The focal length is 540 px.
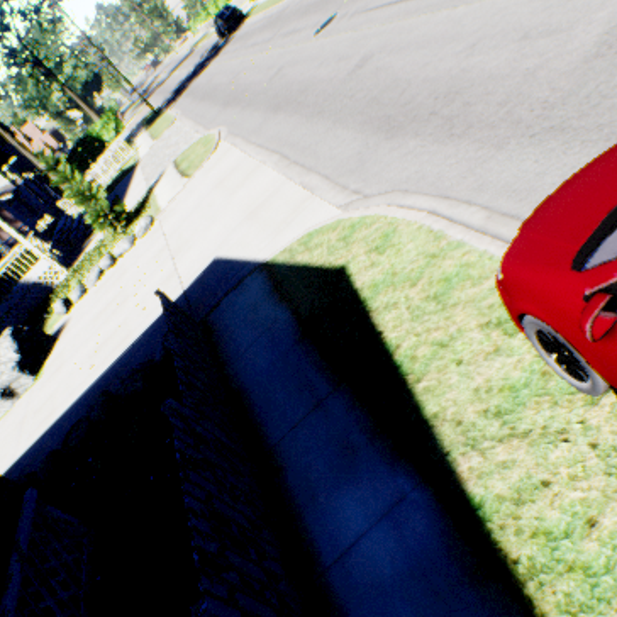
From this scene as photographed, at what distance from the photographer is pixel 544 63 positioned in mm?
7679

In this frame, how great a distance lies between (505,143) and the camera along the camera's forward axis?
6.97 m

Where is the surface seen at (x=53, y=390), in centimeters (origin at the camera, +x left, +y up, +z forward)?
(630, -210, 1345)

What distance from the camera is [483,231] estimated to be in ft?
19.8

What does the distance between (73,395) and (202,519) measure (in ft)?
30.9

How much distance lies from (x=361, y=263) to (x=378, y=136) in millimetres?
3768

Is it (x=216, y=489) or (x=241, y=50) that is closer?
(x=216, y=489)

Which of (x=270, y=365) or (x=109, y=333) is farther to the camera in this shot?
(x=109, y=333)

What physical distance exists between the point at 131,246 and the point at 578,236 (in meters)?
16.8

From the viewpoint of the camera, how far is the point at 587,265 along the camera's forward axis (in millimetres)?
2974

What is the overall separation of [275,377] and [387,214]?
272cm

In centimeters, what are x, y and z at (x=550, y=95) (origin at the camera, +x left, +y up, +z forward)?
(-297, 255, 703)

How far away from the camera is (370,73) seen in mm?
12933

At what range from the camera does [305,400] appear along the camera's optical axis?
586 centimetres

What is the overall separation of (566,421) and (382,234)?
4103 millimetres

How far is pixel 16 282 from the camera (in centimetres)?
2595

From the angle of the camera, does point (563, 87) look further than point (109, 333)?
No

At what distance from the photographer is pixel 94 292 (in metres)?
17.9

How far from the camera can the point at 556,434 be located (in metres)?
3.60

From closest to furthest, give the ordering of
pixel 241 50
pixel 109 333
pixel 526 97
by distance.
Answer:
pixel 526 97, pixel 109 333, pixel 241 50

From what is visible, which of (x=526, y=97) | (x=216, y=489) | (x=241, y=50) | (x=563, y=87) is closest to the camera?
(x=216, y=489)

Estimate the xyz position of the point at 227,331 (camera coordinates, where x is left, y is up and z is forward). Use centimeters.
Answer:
(125, -40, 851)

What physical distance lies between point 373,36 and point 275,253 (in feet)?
27.9
